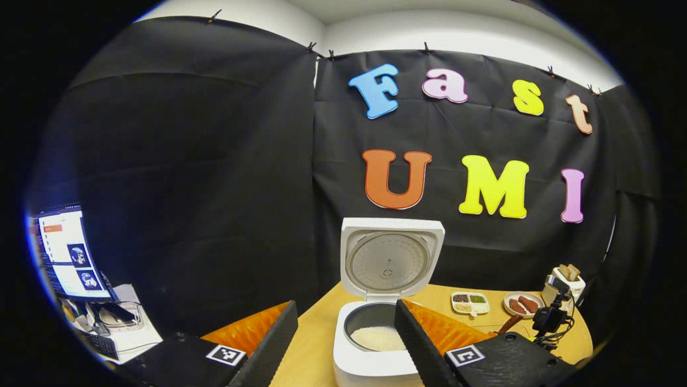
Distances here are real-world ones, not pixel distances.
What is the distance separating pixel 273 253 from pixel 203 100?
758 millimetres

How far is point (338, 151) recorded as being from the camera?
0.99 m

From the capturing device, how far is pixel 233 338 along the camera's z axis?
75mm

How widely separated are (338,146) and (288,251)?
0.60 meters

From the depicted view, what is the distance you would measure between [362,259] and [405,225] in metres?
0.13

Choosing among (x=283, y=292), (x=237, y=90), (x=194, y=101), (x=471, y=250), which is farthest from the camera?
(x=283, y=292)

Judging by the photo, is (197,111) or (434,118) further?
(434,118)

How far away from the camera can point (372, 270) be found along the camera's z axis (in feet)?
1.50

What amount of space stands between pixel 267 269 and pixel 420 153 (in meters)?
0.89

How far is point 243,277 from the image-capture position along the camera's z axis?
0.74m

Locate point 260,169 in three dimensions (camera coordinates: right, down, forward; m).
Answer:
(-0.336, -0.116, 0.809)

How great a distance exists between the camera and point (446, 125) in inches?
32.17

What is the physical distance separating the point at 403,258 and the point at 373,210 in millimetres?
515

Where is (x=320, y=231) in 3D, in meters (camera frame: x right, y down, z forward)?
(-0.116, 0.210, 1.028)

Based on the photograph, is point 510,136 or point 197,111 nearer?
point 197,111

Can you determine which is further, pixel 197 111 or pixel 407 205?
pixel 407 205

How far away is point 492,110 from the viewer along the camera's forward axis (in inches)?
28.40

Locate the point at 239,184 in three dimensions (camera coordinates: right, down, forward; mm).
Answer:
(-397, -45, 740)

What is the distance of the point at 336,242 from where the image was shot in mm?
1003

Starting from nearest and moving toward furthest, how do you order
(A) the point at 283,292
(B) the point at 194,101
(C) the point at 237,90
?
1. (B) the point at 194,101
2. (C) the point at 237,90
3. (A) the point at 283,292

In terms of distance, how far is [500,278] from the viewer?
28.17 inches

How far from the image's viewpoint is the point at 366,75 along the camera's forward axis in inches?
36.48

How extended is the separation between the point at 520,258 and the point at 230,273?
127.0 cm
